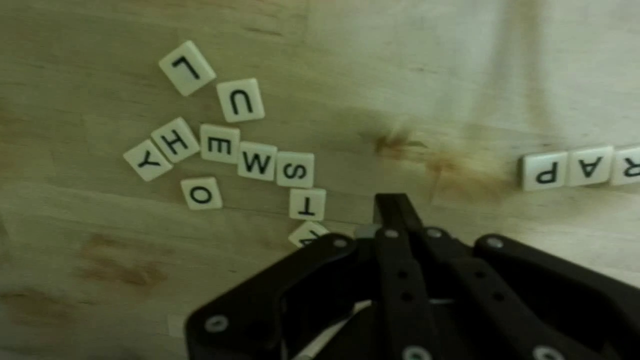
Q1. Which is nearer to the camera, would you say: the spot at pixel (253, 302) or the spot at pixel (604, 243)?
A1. The spot at pixel (253, 302) is nearer.

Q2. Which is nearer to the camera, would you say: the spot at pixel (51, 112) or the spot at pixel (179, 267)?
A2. The spot at pixel (51, 112) is nearer.

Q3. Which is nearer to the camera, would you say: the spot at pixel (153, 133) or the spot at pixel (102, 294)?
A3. The spot at pixel (153, 133) is nearer.

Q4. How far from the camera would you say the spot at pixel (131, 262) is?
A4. 8.8 inches from the camera.

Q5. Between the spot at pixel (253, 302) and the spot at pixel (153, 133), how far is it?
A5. I'd say 4.7 inches.

